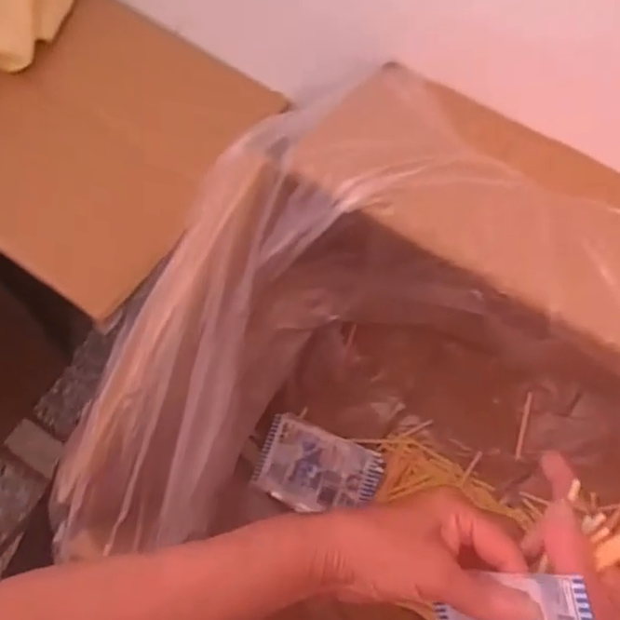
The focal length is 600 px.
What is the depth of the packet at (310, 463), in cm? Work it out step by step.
Edge pixels: (262, 448), (374, 495)
Real size: about 11.3 cm
Apparent size = sqrt((374 - 262)^2 + (495 - 448)^2) = 121 px
Depth = focal length * real size / apparent size = 600 * 11.3 / 121 = 56.0 cm
